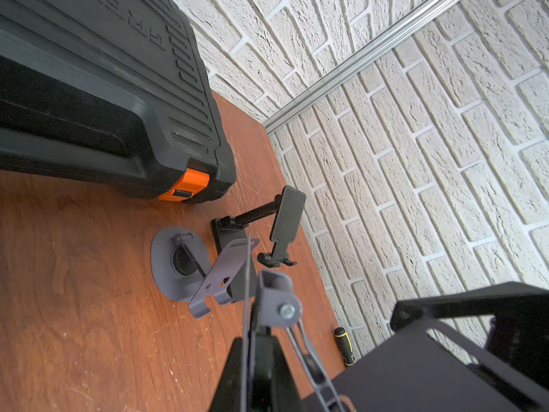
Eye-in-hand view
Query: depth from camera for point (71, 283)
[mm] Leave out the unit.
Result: 165
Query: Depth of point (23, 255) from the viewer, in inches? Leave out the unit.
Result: 5.8
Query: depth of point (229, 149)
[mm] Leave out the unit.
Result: 293
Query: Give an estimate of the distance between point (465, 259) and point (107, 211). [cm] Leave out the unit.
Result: 66.5
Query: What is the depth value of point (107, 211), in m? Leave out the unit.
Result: 0.209
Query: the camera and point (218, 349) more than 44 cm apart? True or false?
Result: False
